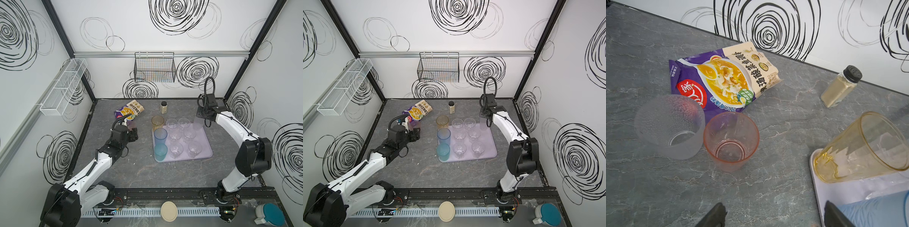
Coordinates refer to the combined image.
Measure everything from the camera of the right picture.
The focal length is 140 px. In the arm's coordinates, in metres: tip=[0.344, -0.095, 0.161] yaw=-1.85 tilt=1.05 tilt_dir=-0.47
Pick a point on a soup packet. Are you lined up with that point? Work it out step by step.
Soup packet: pixel (723, 80)
Spot straight below the gripper: (742, 216)
Error right in the picture ≈ -0.072 m
Error up in the picture ≈ 0.240 m
Picture right, in the arm's axes = (cos(yaw), sin(yaw)) = (cos(-1.85), sin(-1.85)) = (-0.276, -0.961)
Picture up, in the arm's axes = (-sin(yaw), cos(yaw)) = (0.961, -0.276)
Move = error right · picture right + error up · picture up = -0.072 · (-0.276, -0.961) + 0.240 · (0.961, -0.276) = (0.251, 0.003) m
Target = tip + move = (0.344, -0.095) + (0.251, 0.003) = (0.595, -0.092) m
Distance to move = √(0.251² + 0.003²) = 0.251 m
Lined up (within 0.02 m)? 0.251 ≥ 0.02, so no
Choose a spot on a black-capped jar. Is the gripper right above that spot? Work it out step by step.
Black-capped jar: pixel (840, 87)
Spot straight below the gripper: (742, 216)
Error right in the picture ≈ 0.201 m
Error up in the picture ≈ 0.257 m
Picture right, in the arm's axes = (cos(yaw), sin(yaw)) = (cos(-1.85), sin(-1.85)) = (-0.276, -0.961)
Picture up, in the arm's axes = (-sin(yaw), cos(yaw)) = (0.961, -0.276)
Move = error right · picture right + error up · picture up = 0.201 · (-0.276, -0.961) + 0.257 · (0.961, -0.276) = (0.192, -0.264) m
Target = tip + move = (0.344, -0.095) + (0.192, -0.264) = (0.536, -0.359) m
Distance to move = √(0.192² + (-0.264)²) = 0.326 m
Lined up (within 0.02 m)? 0.326 ≥ 0.02, so no
